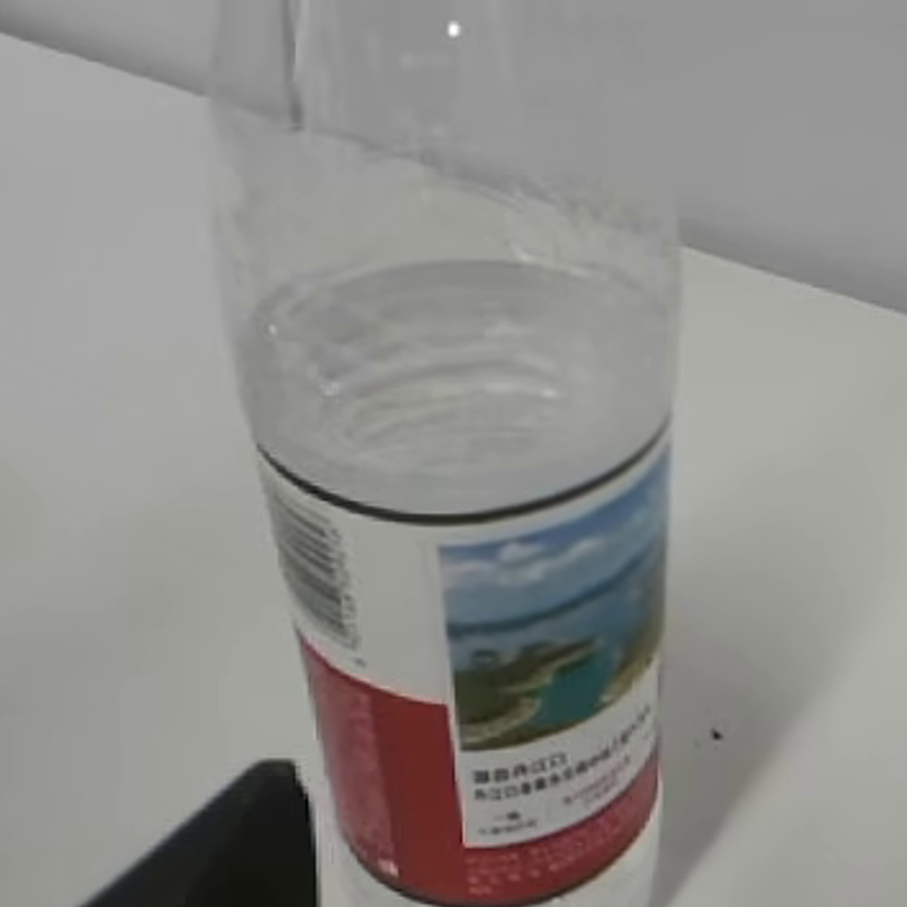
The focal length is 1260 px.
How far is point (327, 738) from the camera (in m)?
0.203
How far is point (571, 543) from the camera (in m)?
0.169
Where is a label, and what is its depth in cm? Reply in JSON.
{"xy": [479, 653], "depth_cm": 17.4}
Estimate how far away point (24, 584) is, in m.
0.321
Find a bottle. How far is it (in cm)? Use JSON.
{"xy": [417, 332], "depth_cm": 15.8}
